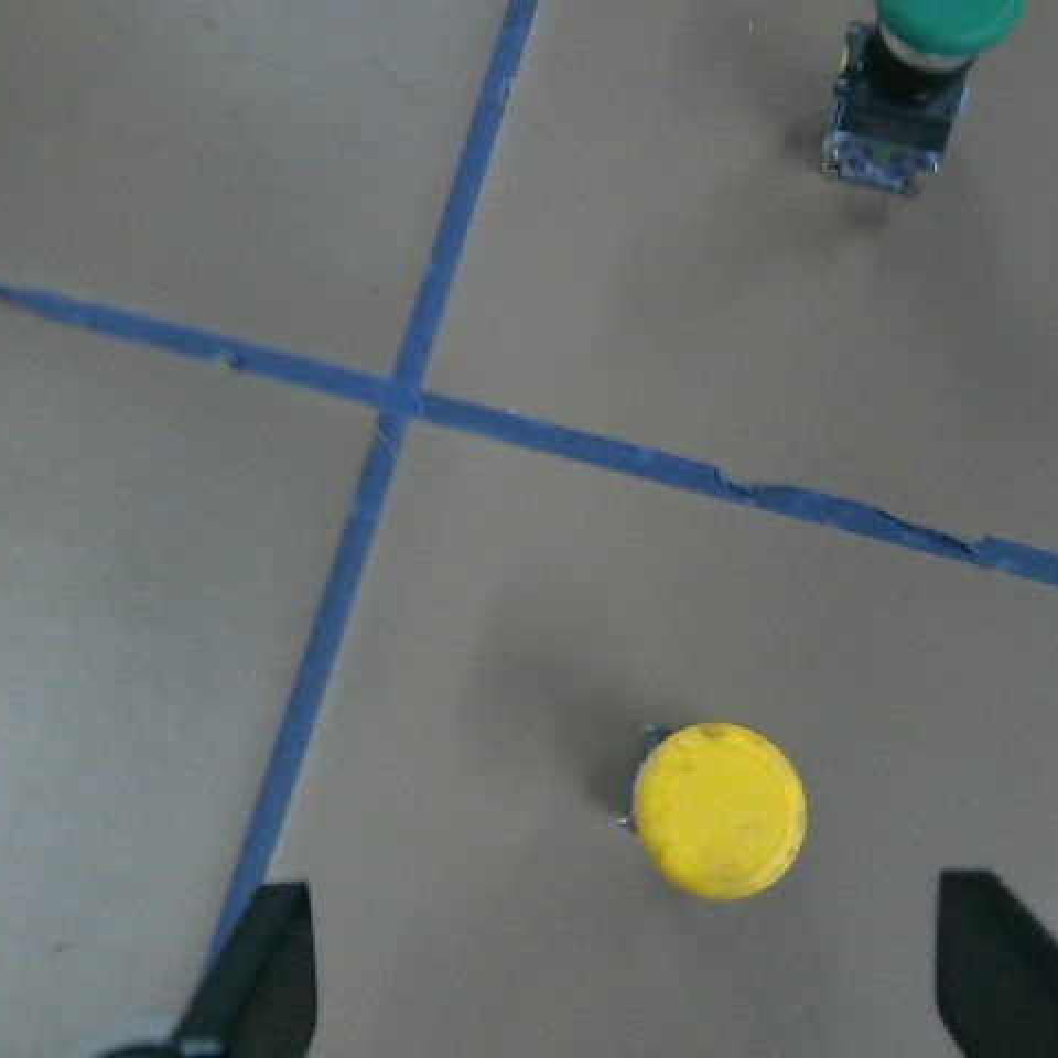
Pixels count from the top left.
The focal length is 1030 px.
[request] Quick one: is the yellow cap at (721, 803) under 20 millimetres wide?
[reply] no
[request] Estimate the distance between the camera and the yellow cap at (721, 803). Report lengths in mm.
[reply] roughly 228 millimetres
